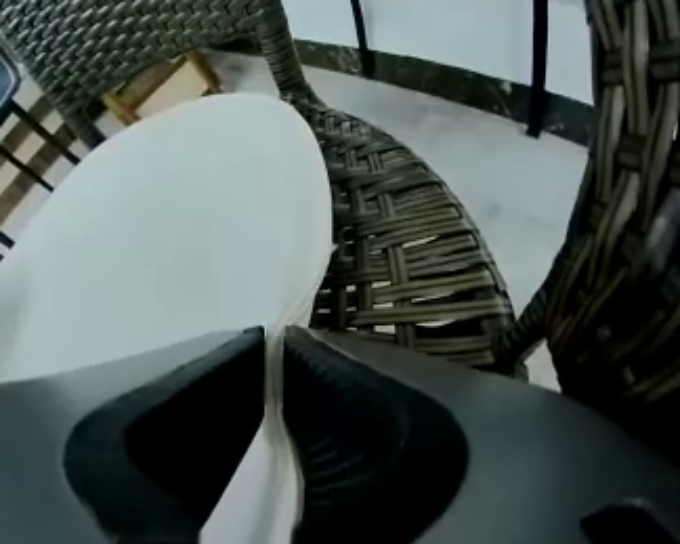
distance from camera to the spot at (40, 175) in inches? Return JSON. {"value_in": 37.7}
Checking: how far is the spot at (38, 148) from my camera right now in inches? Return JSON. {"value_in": 35.1}
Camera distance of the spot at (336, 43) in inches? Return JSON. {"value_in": 24.3}
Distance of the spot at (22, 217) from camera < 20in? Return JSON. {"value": false}
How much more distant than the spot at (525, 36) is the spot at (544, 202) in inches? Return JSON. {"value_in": 4.5}
